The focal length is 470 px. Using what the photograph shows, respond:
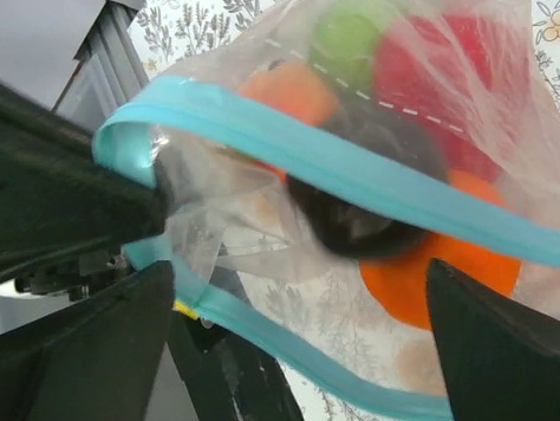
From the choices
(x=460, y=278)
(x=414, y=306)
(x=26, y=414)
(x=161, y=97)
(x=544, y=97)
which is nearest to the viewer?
(x=26, y=414)

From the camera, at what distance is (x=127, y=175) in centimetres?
11.4

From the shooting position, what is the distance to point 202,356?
1.462 feet

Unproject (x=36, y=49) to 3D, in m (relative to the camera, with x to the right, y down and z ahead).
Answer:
(-0.296, -0.196, 0.575)

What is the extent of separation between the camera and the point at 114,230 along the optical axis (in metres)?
0.115

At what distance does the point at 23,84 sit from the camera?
0.611 metres

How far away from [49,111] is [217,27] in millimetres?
365

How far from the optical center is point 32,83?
61.6cm

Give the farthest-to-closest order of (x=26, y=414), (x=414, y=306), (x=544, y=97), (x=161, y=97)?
(x=544, y=97), (x=414, y=306), (x=161, y=97), (x=26, y=414)

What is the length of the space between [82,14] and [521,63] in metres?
0.505

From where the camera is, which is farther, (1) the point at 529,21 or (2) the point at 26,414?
(1) the point at 529,21

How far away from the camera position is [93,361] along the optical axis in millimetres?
95

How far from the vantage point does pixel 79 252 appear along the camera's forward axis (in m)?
0.117

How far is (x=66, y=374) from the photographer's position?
3.33 inches

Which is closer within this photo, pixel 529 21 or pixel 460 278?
pixel 460 278

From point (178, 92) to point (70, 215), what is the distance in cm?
4.0

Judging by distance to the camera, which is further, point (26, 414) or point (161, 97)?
point (161, 97)

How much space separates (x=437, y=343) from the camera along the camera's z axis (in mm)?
135

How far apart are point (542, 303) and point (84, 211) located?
250mm

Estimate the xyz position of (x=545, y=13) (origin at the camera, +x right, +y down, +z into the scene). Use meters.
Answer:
(0.155, -0.115, 0.260)

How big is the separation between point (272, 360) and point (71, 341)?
1.062ft

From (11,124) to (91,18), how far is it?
21.25 inches

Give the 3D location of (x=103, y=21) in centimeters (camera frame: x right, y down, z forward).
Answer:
(-21.8, -23.3, 58.3)
